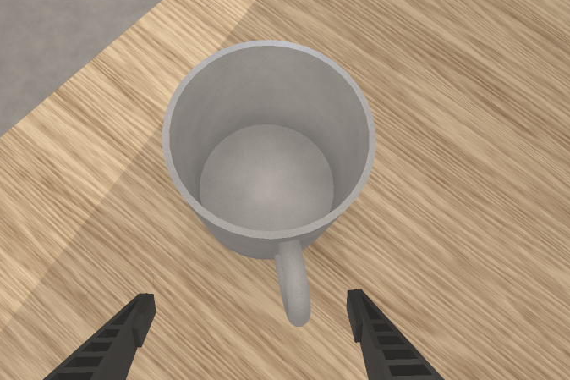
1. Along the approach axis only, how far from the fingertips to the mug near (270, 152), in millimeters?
117
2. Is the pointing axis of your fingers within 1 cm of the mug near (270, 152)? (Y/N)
N.
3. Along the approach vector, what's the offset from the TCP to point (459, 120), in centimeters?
14.0
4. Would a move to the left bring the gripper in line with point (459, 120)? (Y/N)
N.
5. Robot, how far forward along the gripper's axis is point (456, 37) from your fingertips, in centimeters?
18.2
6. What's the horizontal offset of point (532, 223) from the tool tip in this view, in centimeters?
right 17.9
